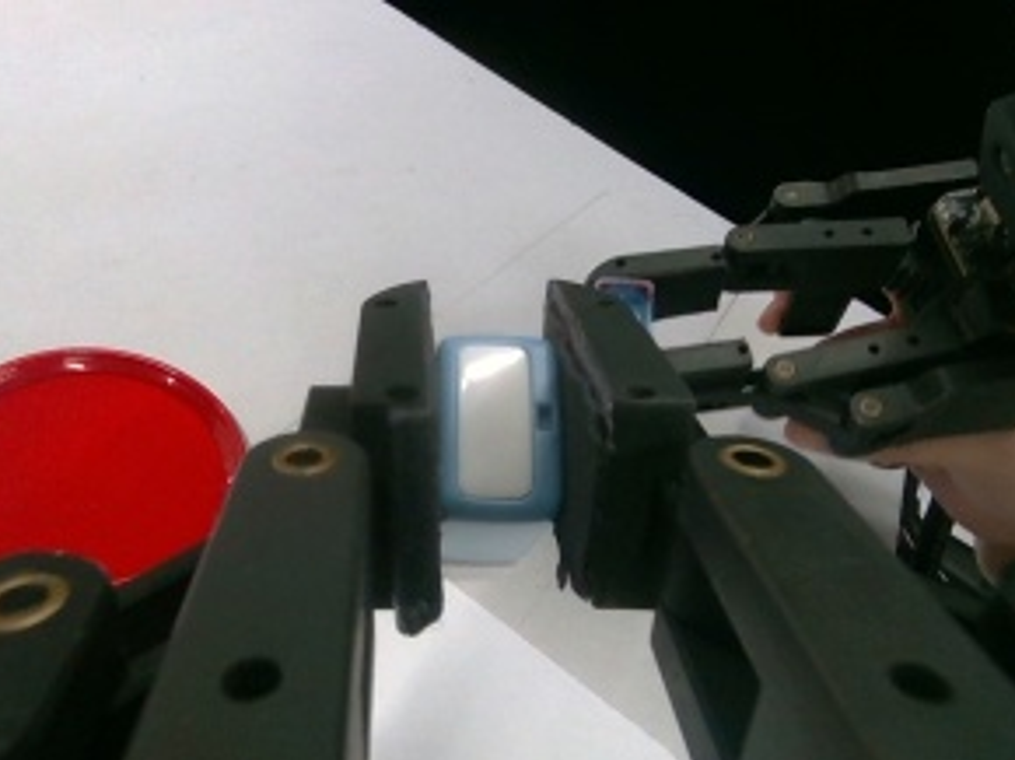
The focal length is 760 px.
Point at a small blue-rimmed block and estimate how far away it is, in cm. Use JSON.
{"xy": [498, 376], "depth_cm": 10.2}
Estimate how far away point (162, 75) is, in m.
0.343
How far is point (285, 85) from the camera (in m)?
0.379
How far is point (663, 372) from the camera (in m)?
0.089
